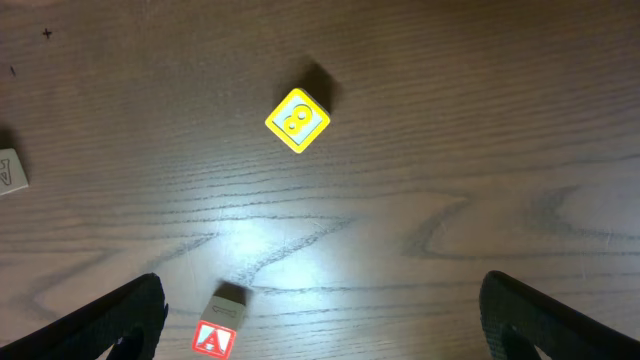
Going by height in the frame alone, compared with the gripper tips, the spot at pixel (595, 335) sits lower.
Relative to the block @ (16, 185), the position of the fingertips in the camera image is lower.
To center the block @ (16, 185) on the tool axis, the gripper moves 0.22 m left and 0.03 m down.
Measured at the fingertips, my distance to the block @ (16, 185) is 0.27 m.
